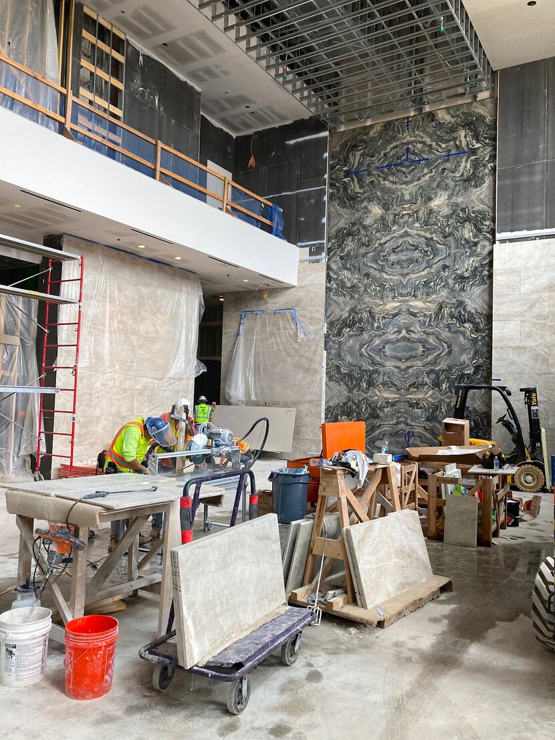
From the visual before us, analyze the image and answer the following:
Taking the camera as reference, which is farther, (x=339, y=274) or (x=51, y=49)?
(x=339, y=274)

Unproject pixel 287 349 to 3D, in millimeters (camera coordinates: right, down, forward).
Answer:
(214, -443, 12703)

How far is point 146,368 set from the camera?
10.3 meters

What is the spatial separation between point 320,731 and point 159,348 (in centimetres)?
874

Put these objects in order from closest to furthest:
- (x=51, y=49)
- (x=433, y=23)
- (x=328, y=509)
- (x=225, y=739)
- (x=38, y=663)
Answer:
(x=225, y=739) → (x=38, y=663) → (x=328, y=509) → (x=51, y=49) → (x=433, y=23)

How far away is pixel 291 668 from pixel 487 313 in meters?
9.21

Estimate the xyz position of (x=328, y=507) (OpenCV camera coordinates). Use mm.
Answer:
(508, 1361, 5707)

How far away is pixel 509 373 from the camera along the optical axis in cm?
1044

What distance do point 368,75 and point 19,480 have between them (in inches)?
369

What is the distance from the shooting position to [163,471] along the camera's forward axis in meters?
5.68

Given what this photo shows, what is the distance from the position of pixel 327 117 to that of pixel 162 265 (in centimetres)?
495

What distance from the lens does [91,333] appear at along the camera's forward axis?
9.32 meters

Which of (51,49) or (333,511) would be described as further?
(51,49)

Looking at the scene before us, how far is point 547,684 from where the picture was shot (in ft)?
9.43

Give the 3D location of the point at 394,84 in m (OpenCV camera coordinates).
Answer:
(2.18, -5.34, 10.76)

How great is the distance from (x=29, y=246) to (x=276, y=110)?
317 inches

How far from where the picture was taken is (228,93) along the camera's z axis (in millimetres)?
11969

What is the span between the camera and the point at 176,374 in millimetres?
10969

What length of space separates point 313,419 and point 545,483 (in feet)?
16.2

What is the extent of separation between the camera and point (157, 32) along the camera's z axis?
32.6 feet

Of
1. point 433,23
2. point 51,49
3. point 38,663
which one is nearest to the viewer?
point 38,663

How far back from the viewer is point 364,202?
40.2 feet

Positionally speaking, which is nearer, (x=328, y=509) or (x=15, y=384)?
(x=328, y=509)
